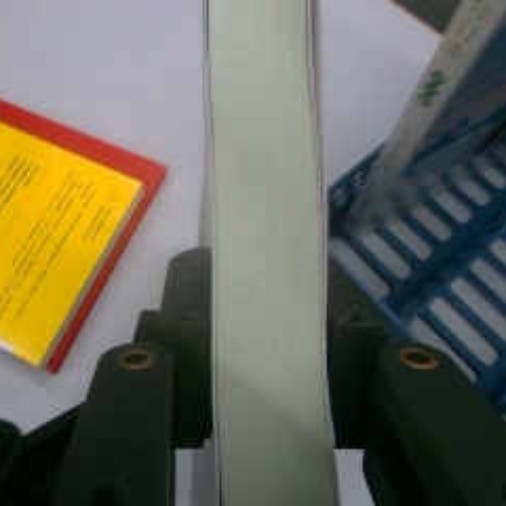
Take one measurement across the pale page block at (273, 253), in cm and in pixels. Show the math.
Actual size ~ 1.9 cm
Edge pixels: (211, 253), (325, 253)
Size in the image = 325 - 211 = 114 px
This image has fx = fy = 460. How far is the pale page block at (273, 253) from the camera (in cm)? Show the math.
Depth = focal length * actual size / size in the image = 460 * 1.9 / 114 = 7.7 cm
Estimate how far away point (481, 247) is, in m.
0.26
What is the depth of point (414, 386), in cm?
6.5
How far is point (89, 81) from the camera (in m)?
0.40
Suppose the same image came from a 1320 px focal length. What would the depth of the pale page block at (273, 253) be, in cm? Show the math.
Depth = focal length * actual size / size in the image = 1320 * 1.9 / 114 = 22.0 cm
